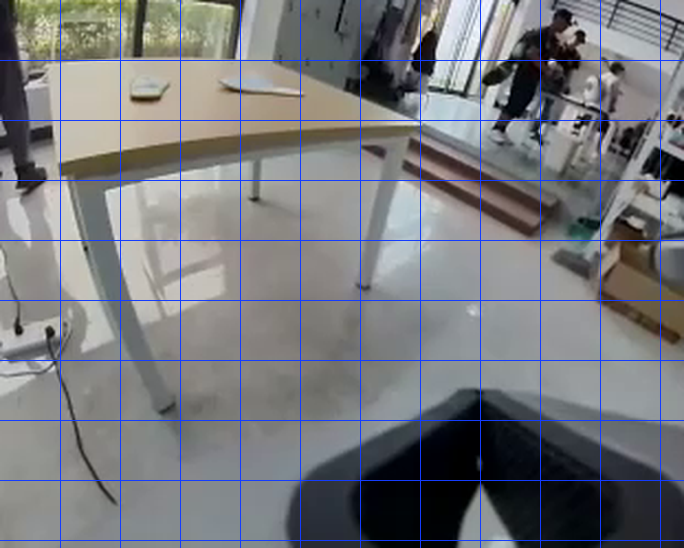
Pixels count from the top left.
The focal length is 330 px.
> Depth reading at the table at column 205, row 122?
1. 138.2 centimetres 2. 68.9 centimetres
2. 68.9 centimetres
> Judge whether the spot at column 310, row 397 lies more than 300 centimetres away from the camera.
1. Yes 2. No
2. No
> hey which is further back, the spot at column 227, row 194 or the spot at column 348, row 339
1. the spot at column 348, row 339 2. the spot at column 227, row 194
2. the spot at column 227, row 194
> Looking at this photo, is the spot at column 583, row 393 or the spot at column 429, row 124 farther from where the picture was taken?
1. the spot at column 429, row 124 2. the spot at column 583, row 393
1. the spot at column 429, row 124
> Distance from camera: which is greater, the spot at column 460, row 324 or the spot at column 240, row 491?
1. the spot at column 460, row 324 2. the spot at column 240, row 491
1. the spot at column 460, row 324
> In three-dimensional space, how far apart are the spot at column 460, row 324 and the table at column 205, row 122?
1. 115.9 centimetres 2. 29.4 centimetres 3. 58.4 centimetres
1. 115.9 centimetres
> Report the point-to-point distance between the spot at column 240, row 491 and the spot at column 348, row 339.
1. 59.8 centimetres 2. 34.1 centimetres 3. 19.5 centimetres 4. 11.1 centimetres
1. 59.8 centimetres
